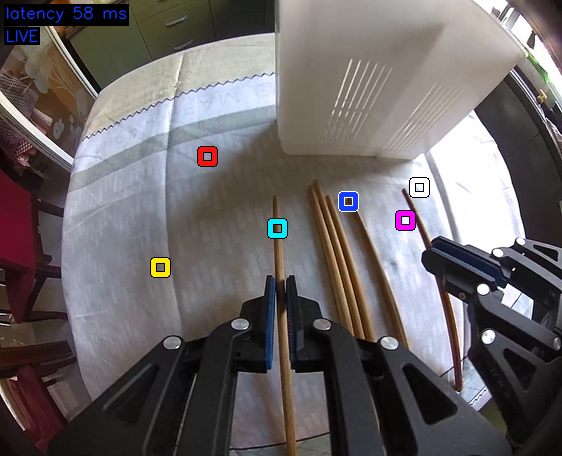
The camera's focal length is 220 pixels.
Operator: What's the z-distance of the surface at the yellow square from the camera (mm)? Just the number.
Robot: 144
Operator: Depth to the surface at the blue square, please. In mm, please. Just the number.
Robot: 159
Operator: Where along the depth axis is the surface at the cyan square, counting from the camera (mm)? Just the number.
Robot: 149
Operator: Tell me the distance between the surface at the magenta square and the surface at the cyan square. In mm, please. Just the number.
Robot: 106
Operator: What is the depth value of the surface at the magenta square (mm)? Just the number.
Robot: 158
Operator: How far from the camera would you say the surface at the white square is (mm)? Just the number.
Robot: 165
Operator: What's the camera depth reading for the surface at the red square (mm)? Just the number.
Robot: 166
